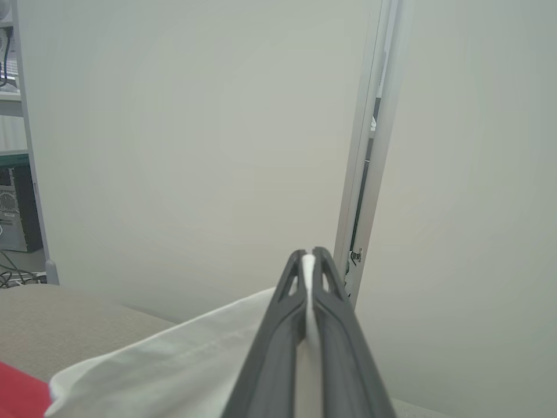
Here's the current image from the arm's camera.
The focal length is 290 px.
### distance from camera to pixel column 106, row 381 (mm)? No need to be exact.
Depth: 107 mm.

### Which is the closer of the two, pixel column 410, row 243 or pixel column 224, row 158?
It's pixel column 410, row 243.

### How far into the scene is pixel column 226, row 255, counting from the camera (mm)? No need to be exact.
Maybe 773 mm.

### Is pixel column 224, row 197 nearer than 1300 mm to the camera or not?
Yes.

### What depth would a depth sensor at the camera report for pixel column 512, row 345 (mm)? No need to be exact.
Around 543 mm.

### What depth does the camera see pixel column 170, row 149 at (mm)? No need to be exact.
759 mm or so.

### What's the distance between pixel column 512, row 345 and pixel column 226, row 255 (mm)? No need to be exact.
approx 681 mm

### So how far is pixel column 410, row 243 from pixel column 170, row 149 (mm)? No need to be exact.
Looks like 623 mm.

